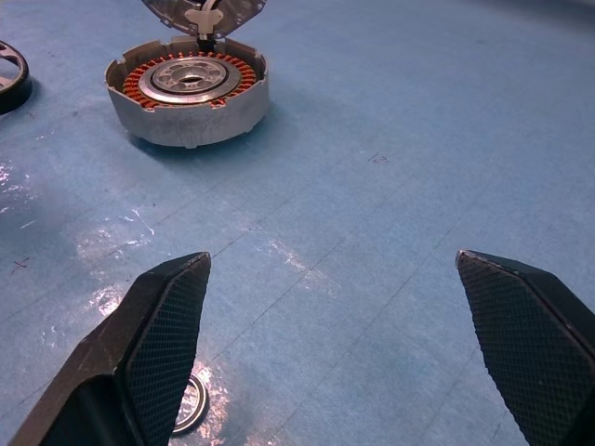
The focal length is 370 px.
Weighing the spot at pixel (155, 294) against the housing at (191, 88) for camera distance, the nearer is the spot at pixel (155, 294).
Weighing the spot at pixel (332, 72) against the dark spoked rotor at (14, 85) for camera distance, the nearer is the dark spoked rotor at (14, 85).
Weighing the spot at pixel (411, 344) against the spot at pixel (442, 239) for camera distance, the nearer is the spot at pixel (411, 344).
